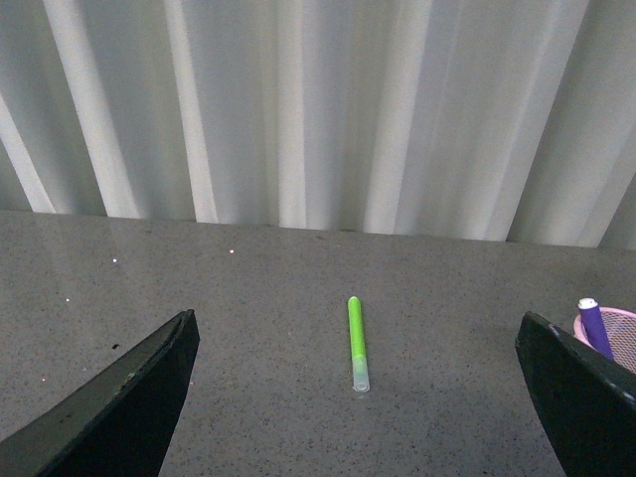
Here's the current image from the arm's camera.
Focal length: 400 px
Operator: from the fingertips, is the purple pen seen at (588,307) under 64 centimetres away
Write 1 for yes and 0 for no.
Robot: 1
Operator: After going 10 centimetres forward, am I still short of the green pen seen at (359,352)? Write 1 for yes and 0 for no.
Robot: 1
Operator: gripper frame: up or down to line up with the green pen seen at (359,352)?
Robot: down
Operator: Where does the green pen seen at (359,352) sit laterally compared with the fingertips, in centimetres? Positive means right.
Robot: 4
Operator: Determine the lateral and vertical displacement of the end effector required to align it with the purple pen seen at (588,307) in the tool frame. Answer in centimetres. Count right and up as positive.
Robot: (24, -16)
